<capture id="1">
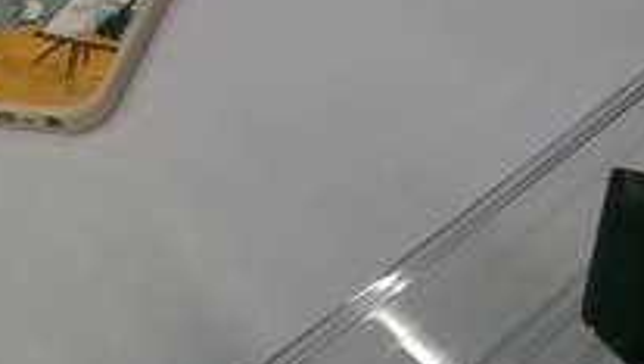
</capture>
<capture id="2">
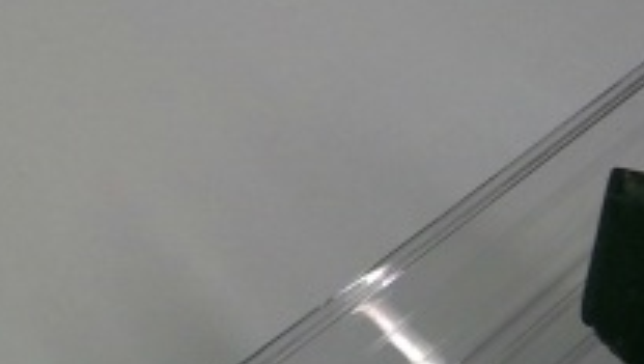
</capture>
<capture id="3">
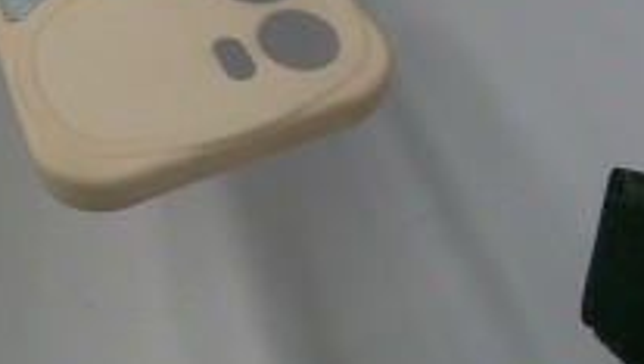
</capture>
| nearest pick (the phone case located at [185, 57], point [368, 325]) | The phone case located at [185, 57]. |
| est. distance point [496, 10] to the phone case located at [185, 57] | 214 millimetres. |
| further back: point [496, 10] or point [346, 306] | Point [496, 10]. |
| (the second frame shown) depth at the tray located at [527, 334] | 188 millimetres. |
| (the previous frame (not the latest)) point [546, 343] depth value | 186 millimetres. |
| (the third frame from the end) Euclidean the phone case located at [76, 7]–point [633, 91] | 209 millimetres. |
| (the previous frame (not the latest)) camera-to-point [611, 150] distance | 222 millimetres. |
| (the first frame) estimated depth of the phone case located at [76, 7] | 272 millimetres. |
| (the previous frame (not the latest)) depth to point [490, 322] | 190 millimetres. |
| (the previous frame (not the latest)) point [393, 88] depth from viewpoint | 241 millimetres. |
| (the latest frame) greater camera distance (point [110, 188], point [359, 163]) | Point [359, 163]. |
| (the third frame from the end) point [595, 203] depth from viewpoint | 213 millimetres. |
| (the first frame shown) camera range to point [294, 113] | 242 millimetres. |
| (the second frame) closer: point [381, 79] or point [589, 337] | Point [589, 337]. |
